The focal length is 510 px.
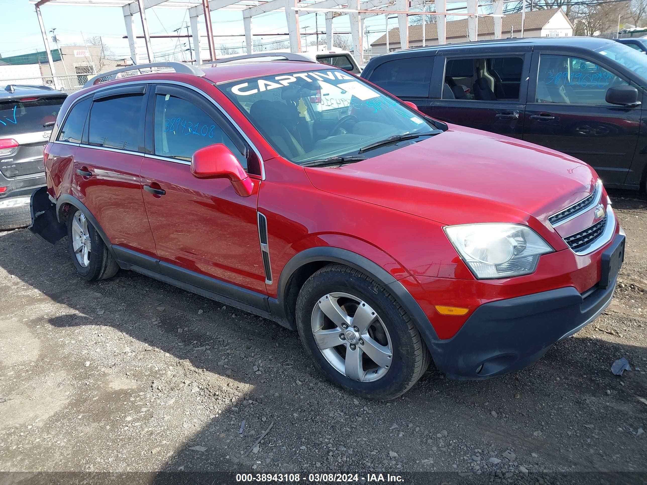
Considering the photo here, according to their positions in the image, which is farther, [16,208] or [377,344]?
[16,208]

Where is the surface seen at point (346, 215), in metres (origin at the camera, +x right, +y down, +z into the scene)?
(0.12, -0.14, 2.59)

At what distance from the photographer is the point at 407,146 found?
129 inches

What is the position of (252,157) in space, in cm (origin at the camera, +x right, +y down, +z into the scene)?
(-42, -51, 305)

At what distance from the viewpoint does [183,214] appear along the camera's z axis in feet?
11.3

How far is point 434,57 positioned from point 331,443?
5190mm

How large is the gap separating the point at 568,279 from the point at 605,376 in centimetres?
87

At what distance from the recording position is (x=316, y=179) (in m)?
2.79

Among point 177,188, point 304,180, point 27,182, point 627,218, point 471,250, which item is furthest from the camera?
point 27,182

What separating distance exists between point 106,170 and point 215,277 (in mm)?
1416

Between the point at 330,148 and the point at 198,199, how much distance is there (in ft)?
3.00

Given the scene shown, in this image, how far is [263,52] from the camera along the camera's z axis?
16.0 ft

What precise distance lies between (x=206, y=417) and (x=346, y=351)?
2.89ft

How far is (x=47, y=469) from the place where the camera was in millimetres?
2613

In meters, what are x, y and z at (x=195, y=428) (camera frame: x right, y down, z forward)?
(-0.71, 1.03, 2.81)

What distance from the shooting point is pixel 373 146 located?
128 inches

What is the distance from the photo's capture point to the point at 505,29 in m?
43.2

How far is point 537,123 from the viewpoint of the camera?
18.6 ft

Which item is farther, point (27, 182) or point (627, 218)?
point (27, 182)

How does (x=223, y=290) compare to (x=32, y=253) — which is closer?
(x=223, y=290)

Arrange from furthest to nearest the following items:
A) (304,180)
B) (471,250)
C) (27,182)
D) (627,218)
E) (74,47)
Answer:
(74,47) > (27,182) > (627,218) > (304,180) > (471,250)

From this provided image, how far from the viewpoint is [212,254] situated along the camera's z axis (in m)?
3.39

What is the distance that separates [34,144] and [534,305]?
21.0 ft
